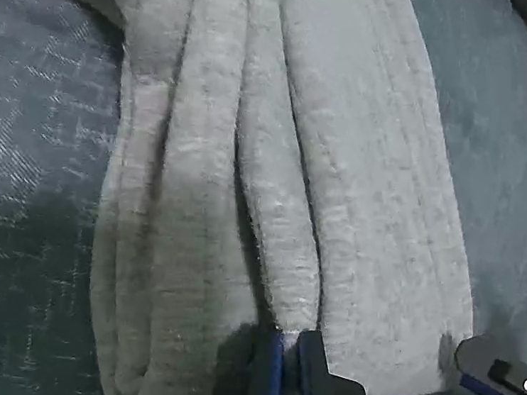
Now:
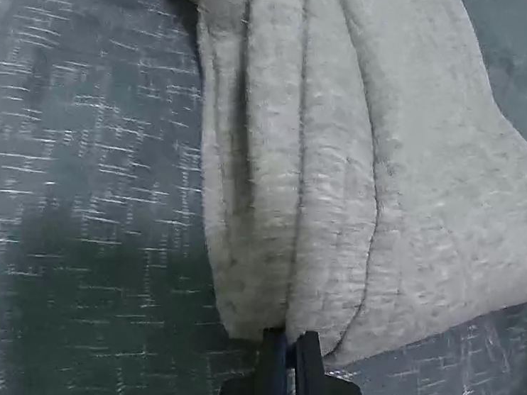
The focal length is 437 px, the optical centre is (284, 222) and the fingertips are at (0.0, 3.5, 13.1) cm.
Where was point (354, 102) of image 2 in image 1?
[284, 173]
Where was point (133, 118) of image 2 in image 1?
[33, 166]
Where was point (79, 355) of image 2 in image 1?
out of view
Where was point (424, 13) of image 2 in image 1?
[384, 67]
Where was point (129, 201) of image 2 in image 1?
[18, 256]
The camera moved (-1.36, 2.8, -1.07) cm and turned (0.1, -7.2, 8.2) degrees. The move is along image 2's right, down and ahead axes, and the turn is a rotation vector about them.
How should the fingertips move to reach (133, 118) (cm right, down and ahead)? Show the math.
Same point in image 1: (33, 166)
Lens distortion: large, but it has little effect on this depth
Without the rotation = (33, 166) rotated by (-0.1, 7.2, -8.2) degrees = (96, 201)
Disparity in y = 201 - 118 = 83 px
Pixels from centre = 201 - 222 = -21 px
Depth = (focal length * move down - pixels from centre * move ahead) / disparity = (437 * 2.8 - (-21) * (-1.07)) / 83 = (1223.6 - 22.47) / 83 = 1201.13 / 83 = 14.5 cm
Right of the camera ≈ -5.3 cm
Down from the camera ≈ -3.7 cm
Offset = (right, down, depth) - fingertips = (-5.3, -3.7, 14.5) - (0.0, 3.5, 13.1) = (-5.3, -7.2, 1.4) cm
Would the fingertips close on that exact spot? no
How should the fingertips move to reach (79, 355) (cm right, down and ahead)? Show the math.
Same point in image 1: out of view, so can't triangulate
Depth ≈ 11.1 cm
Right of the camera ≈ -5.9 cm
Down from the camera ≈ 3.8 cm
Offset = (right, down, depth) - fingertips = (-5.9, 3.8, 11.1) - (0.0, 3.5, 13.1) = (-5.9, 0.3, -2.0) cm
Would the fingertips close on that exact spot? no
